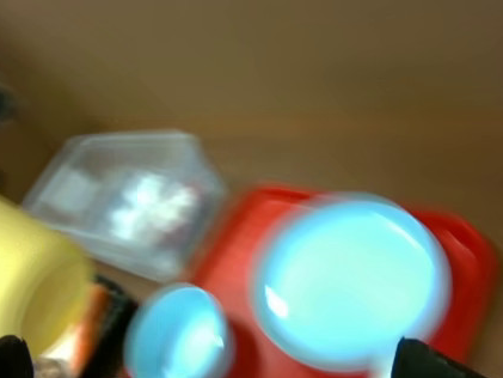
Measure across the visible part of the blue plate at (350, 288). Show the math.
Actual size ≈ 18.8 cm
Opposite edges: (265, 333), (431, 235)
Size in pixels = sqrt((431 - 265)^2 + (333 - 235)^2) = 193 px
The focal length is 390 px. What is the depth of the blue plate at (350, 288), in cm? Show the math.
Depth = focal length * actual size / size in pixels = 390 * 18.8 / 193 = 38.0 cm
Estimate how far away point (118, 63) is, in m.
0.73
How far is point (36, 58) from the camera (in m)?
0.88
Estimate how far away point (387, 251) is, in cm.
39.2
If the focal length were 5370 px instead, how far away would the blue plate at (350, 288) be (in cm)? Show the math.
Depth = focal length * actual size / size in pixels = 5370 * 18.8 / 193 = 523.1 cm
